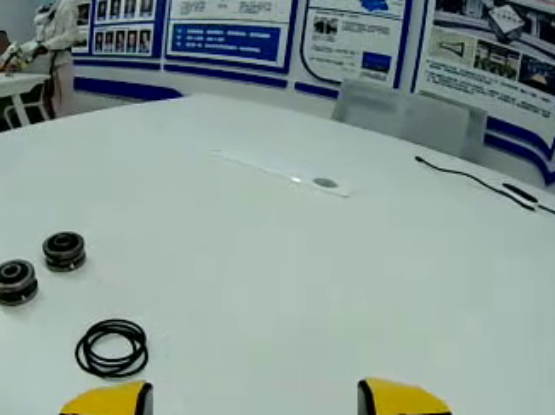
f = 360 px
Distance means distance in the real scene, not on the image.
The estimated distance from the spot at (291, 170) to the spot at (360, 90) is 0.616 m.
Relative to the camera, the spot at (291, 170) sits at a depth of 0.603 m.
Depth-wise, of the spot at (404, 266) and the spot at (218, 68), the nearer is the spot at (404, 266).
